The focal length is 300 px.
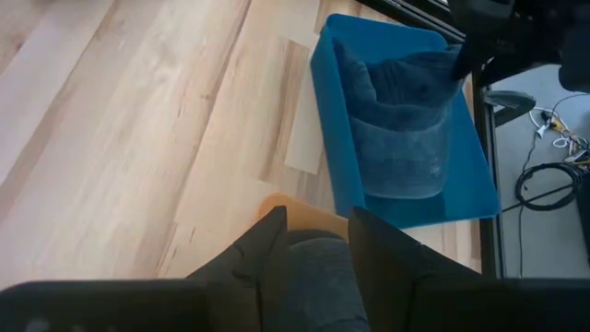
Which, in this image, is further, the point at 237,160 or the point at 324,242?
the point at 237,160

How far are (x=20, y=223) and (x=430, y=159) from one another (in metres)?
0.396

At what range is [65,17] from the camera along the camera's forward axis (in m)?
0.304

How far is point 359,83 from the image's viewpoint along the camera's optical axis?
13.26 inches

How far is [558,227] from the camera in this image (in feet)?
5.656

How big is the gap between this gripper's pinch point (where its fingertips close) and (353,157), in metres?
0.194

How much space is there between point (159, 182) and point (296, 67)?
21.9cm

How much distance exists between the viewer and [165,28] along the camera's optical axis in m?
0.339

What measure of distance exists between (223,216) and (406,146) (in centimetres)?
21.2

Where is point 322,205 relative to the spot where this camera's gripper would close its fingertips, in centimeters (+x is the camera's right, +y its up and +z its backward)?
(2.2, -2.4, -23.2)

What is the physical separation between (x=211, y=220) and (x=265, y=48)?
0.226 m

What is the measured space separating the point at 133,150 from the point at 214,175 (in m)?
0.081

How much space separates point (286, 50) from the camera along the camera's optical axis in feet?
1.276

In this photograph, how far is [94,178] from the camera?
0.884ft

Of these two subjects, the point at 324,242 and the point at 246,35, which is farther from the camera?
the point at 246,35

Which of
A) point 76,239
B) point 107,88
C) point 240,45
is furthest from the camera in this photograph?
point 240,45

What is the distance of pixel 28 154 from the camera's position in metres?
0.258

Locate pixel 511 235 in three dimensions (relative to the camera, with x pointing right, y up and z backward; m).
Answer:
(1.164, -0.361, -1.575)

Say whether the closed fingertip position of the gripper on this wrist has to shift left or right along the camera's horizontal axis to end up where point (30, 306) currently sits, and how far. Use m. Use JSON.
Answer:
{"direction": "left", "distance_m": 0.041}

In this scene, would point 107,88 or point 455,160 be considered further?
point 455,160

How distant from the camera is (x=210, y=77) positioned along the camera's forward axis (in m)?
0.340

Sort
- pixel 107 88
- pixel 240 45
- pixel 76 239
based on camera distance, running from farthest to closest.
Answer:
pixel 240 45 > pixel 107 88 > pixel 76 239

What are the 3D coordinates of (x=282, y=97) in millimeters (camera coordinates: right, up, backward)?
(-13, 87, -365)

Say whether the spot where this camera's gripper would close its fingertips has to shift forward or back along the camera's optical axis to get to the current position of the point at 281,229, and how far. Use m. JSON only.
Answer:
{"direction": "back", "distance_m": 0.025}

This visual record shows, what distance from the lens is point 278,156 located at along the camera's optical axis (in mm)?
340

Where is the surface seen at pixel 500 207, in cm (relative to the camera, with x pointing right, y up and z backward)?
(23.8, -4.5, -34.0)

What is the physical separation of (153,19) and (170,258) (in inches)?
10.40
